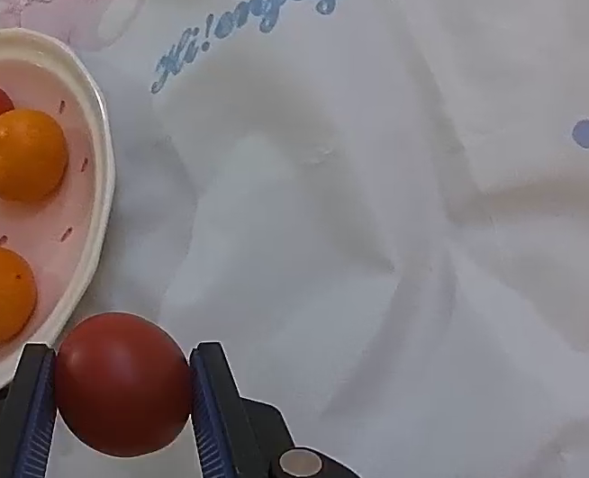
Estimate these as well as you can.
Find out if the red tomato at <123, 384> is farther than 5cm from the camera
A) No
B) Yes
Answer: B
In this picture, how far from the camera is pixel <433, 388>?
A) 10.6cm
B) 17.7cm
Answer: B
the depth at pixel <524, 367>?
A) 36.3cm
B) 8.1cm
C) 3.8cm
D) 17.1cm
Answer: D
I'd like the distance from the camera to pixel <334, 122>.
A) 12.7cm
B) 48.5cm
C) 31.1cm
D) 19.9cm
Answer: D
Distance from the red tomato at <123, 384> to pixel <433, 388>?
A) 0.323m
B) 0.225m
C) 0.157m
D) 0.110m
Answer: D
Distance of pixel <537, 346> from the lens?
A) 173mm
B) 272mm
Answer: A
